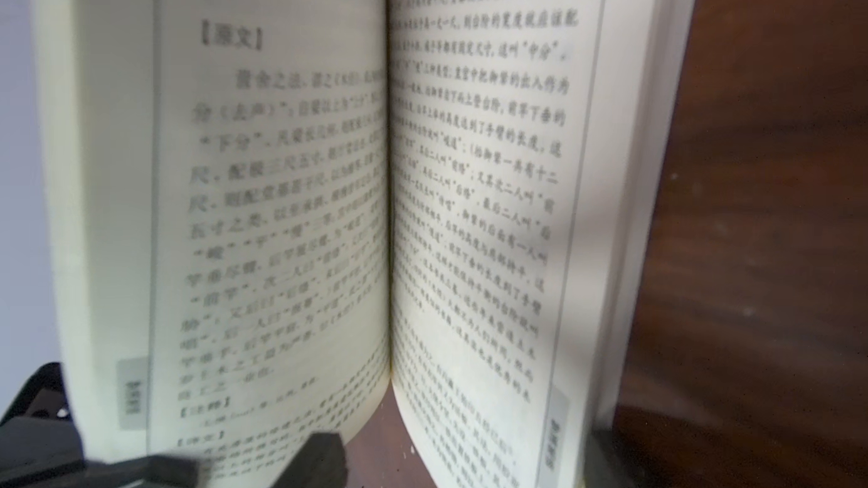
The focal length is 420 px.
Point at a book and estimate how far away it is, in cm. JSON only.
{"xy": [358, 105], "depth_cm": 13.4}
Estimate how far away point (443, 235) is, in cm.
14.0
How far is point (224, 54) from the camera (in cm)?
9.4
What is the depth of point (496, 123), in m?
0.107
